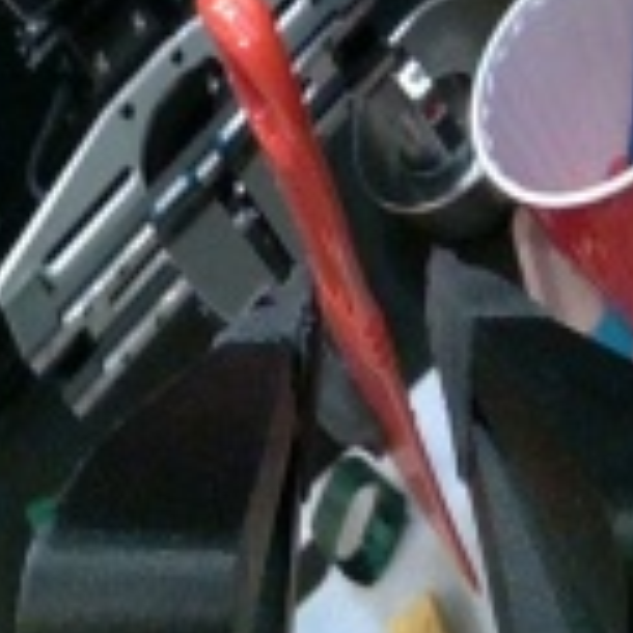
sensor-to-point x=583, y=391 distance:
9.3 centimeters
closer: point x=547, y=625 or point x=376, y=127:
Point x=547, y=625
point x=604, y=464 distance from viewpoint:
8.0 centimeters
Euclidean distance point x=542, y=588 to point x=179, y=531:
5.7 centimeters
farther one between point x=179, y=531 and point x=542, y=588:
Point x=542, y=588
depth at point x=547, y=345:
10.4 centimeters
